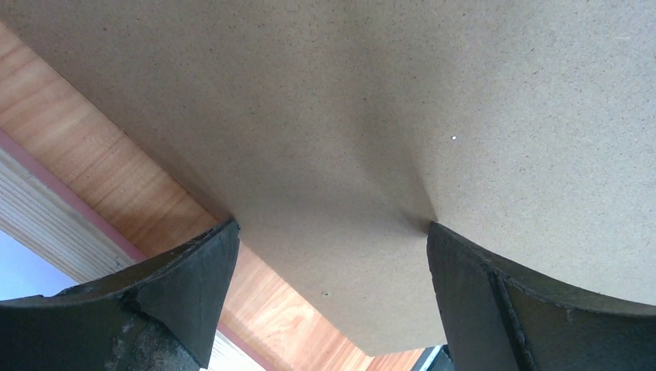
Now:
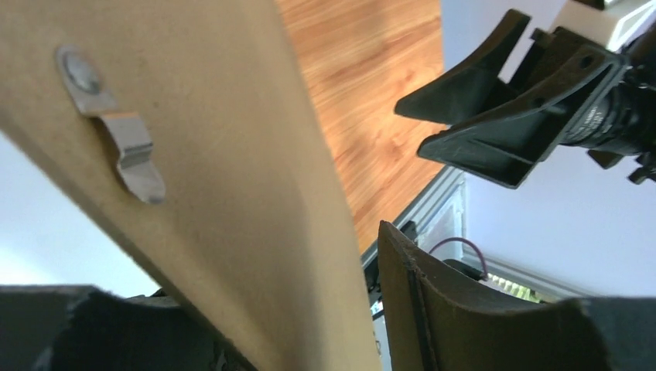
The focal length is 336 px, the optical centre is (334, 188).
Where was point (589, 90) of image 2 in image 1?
out of view
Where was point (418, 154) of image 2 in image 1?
out of view
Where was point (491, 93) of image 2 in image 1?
out of view
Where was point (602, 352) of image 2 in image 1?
on the gripper
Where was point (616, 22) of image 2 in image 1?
out of view
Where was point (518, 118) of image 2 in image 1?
out of view
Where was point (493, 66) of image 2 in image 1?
out of view
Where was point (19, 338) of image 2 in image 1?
on the gripper
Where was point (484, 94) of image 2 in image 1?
out of view
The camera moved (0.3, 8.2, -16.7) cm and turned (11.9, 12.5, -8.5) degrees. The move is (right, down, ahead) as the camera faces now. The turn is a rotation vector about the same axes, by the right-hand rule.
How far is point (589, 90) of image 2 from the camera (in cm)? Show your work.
Match in image 1: out of view, so can't triangulate
Depth: about 20.1 cm
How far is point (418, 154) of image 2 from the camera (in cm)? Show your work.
Match in image 1: out of view, so can't triangulate
Depth: about 23.9 cm
